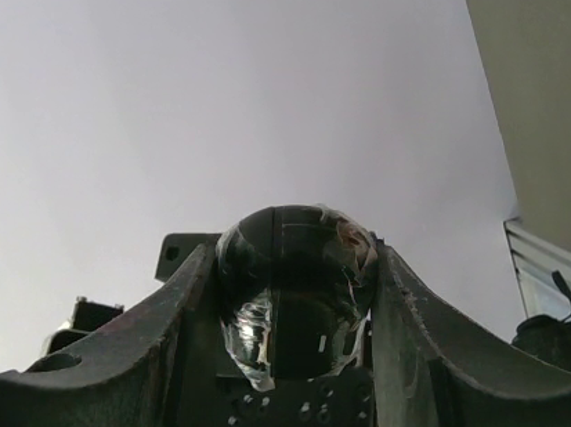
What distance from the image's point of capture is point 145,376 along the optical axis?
2.64 inches

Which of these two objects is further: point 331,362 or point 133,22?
point 133,22

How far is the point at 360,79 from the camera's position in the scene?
27.55 inches

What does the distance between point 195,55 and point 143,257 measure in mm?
274

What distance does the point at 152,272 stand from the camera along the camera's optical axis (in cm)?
74.1

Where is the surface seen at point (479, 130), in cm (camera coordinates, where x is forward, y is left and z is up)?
(71.7, -26.3, 11.3)

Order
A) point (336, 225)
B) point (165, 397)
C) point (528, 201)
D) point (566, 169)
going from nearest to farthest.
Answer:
1. point (165, 397)
2. point (336, 225)
3. point (566, 169)
4. point (528, 201)

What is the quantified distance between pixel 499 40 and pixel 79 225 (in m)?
0.568

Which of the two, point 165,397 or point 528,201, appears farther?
point 528,201

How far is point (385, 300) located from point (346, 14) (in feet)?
2.094

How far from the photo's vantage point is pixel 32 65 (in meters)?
0.684

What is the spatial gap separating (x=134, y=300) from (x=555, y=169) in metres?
0.549

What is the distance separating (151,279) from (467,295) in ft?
1.449

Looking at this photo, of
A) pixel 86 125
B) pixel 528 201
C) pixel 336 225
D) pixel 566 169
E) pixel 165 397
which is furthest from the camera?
pixel 86 125

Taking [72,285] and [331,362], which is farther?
[72,285]

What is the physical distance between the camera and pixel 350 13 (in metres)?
0.683

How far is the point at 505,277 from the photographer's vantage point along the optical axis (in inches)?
30.10

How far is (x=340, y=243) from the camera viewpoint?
12.7 cm

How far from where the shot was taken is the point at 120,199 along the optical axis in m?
0.720

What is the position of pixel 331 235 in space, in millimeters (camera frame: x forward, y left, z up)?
(126, -11, -5)

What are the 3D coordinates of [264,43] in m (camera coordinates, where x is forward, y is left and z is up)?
(0.688, 0.026, 0.219)

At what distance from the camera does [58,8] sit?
0.673 m
